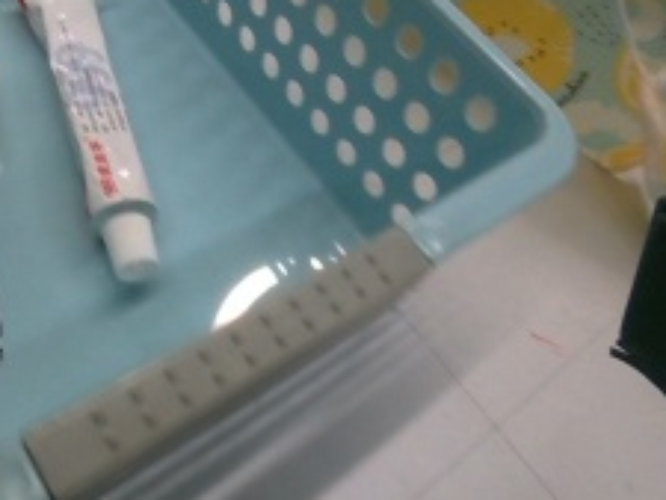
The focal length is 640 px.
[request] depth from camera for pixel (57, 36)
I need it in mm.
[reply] 213 mm
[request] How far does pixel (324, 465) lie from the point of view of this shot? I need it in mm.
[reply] 186 mm
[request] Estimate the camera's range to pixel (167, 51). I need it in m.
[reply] 0.250 m
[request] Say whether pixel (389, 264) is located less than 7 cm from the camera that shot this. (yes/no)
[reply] no
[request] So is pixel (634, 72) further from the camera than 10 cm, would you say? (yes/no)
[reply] yes
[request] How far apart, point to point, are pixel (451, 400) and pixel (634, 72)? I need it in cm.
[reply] 12.9 cm
